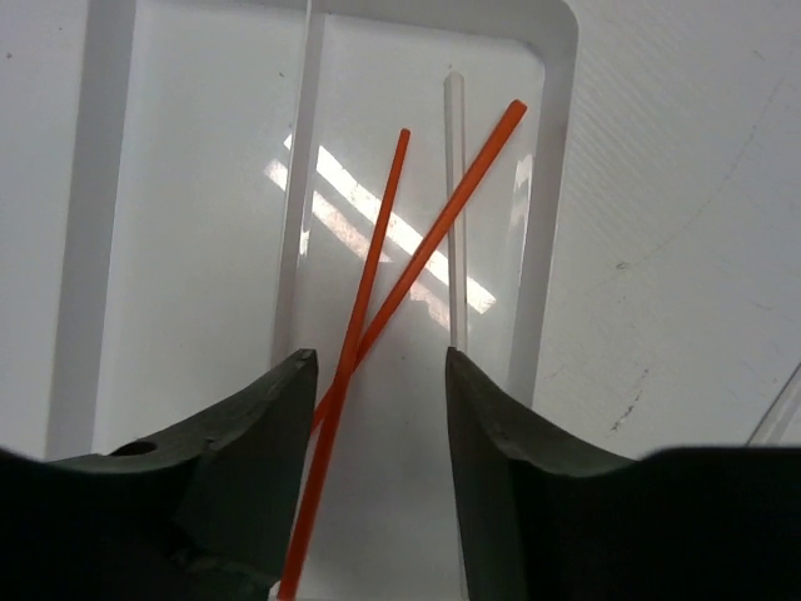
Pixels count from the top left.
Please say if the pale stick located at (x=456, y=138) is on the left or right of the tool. Right.
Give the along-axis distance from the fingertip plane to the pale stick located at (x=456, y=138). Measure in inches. ~4.3 in.
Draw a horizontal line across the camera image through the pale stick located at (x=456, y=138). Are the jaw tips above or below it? Below.
